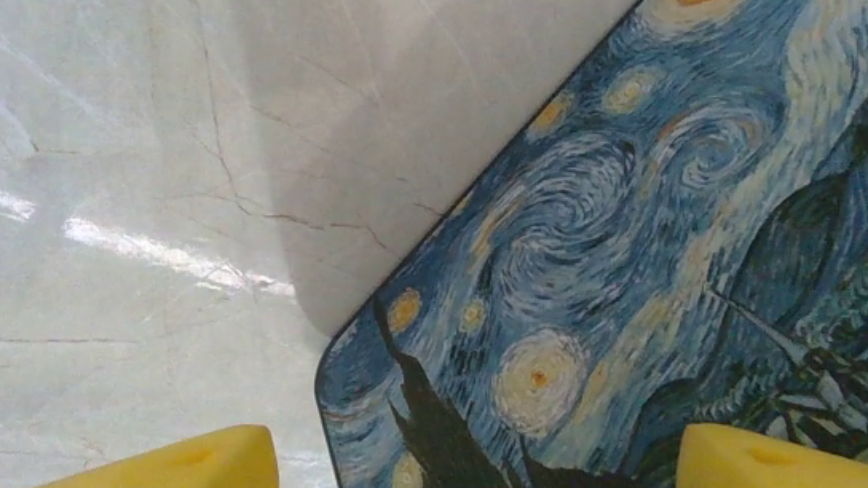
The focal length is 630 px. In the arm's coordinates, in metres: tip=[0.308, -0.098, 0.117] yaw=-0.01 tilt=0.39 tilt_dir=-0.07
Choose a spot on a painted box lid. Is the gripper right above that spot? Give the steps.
Painted box lid: pixel (610, 314)
Going straight down, the gripper lands at: (336, 195)
Offset right in the picture: about 0.038 m
Offset up in the picture: about -0.001 m
Picture right, in the arm's axes = (cos(yaw), sin(yaw)) = (cos(-0.01), sin(-0.01)) = (1.000, -0.010)
Picture up, in the arm's axes = (-sin(yaw), cos(yaw)) = (0.010, 1.000)
Move = offset right * picture right + offset up * picture up = 0.038 * (1.000, -0.010) + (-0.001) * (0.010, 1.000) = (0.038, -0.001) m
New position = tip + move = (0.308, -0.098) + (0.038, -0.001) = (0.346, -0.099) m
Distance to move = sqrt(0.038^2 + (-0.001)^2) = 0.038 m
Lined up (within 0.02 m)? 0.038 >= 0.02, so no
